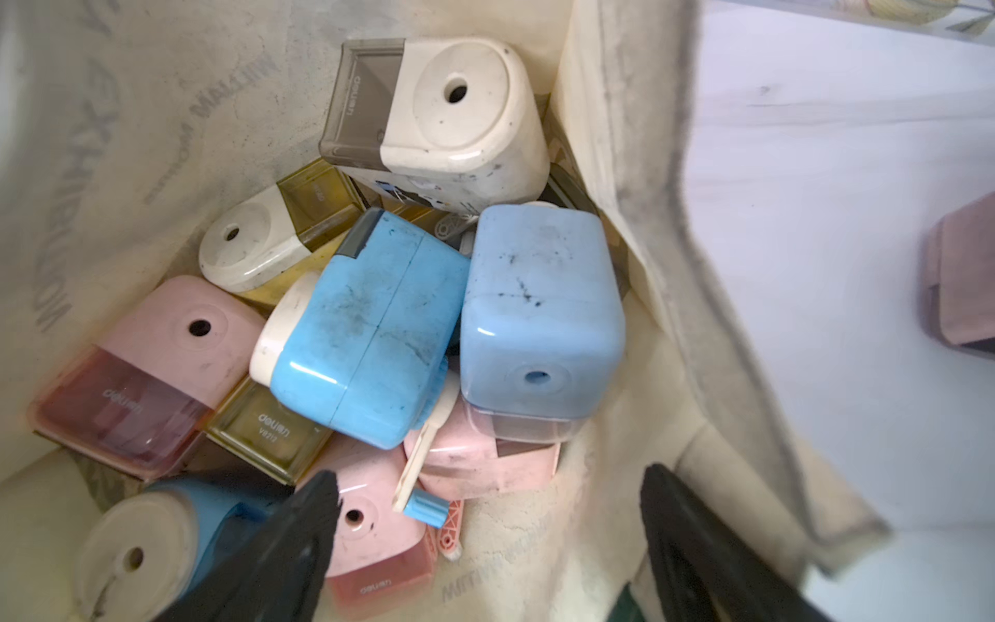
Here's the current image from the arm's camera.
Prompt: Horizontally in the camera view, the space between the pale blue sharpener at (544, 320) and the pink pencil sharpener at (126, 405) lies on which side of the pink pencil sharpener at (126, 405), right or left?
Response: right

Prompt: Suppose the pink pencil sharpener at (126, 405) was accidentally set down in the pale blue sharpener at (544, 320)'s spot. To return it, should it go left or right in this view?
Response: left

